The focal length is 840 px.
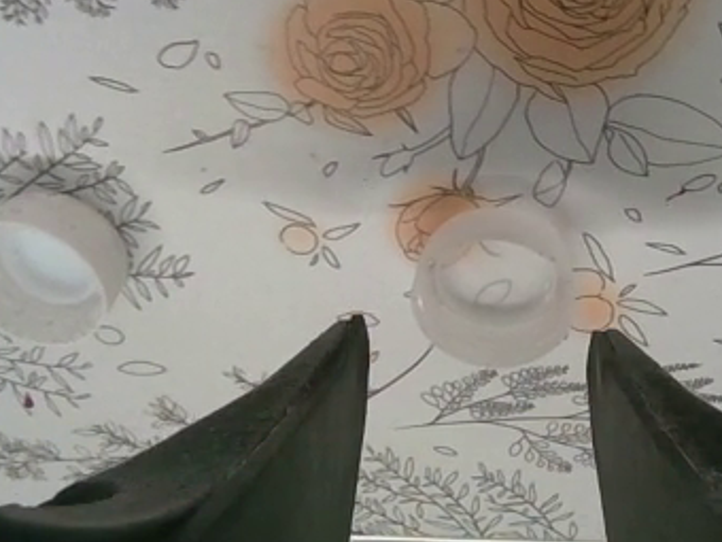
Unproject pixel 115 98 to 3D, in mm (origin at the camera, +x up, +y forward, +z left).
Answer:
(33, 167, 46)

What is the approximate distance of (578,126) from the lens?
0.498ft

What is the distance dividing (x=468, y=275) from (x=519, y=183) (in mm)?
25

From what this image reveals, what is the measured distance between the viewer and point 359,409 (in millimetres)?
140

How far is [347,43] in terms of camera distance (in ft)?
0.496

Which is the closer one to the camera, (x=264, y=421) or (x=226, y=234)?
(x=264, y=421)

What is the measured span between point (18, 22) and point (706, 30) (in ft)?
0.408

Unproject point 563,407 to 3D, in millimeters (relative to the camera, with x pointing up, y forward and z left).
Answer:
(-32, 193, -48)

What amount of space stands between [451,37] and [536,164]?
0.098 feet

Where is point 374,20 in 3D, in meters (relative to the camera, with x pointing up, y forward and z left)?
(0.044, 0.148, -0.003)

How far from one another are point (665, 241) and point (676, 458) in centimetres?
8.8

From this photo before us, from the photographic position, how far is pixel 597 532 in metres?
0.216

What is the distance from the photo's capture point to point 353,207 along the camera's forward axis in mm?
171

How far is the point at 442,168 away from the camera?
162mm

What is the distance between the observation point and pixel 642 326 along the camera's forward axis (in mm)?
176

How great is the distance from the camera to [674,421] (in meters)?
0.094

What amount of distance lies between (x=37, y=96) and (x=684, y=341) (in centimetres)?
14.2

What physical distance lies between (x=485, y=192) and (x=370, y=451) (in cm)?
8.1

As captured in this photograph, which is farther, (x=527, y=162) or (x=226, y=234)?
(x=226, y=234)

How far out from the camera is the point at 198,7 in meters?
0.153

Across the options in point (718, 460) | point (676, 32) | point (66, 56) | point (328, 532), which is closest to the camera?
point (718, 460)

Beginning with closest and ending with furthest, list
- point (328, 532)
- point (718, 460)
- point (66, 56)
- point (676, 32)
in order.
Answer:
point (718, 460), point (328, 532), point (676, 32), point (66, 56)

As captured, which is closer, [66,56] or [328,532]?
[328,532]
